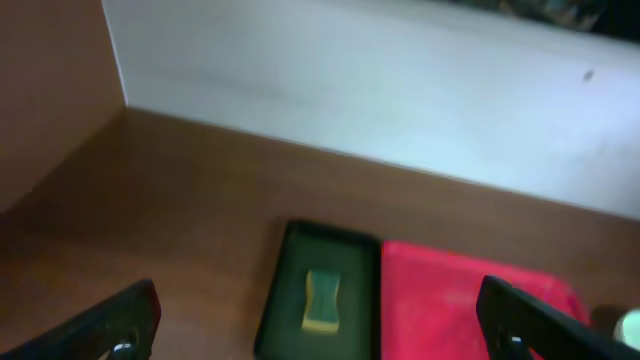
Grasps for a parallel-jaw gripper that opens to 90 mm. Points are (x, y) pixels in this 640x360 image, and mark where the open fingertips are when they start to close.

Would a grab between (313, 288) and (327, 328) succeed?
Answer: No

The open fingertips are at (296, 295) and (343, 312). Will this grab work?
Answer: Yes

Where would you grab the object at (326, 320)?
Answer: [[299, 301], [339, 306]]

